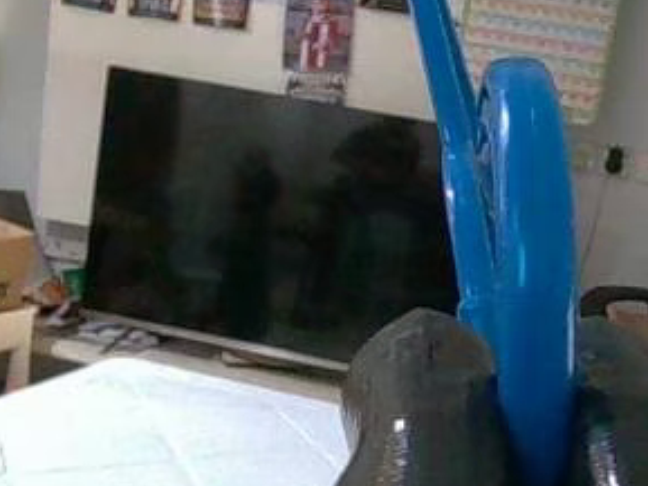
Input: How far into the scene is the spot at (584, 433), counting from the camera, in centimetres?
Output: Estimated at 7.1cm.
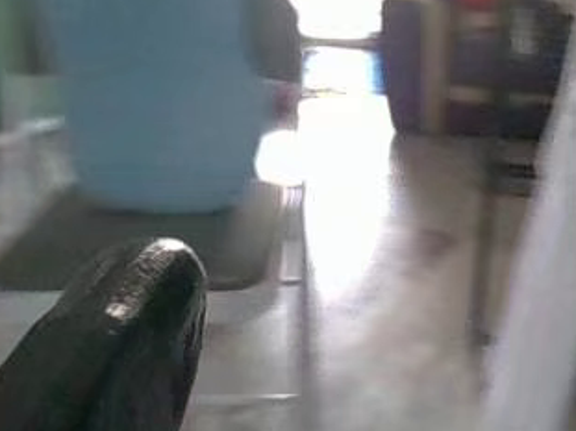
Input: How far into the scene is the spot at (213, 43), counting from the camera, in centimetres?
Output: Estimated at 106.4cm.
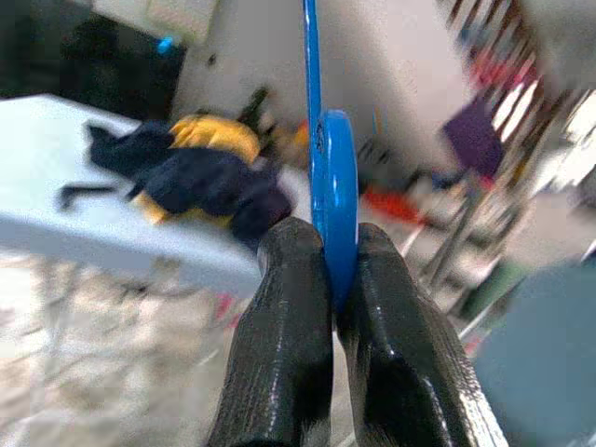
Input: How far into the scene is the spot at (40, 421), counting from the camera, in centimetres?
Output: Estimated at 89.8cm.
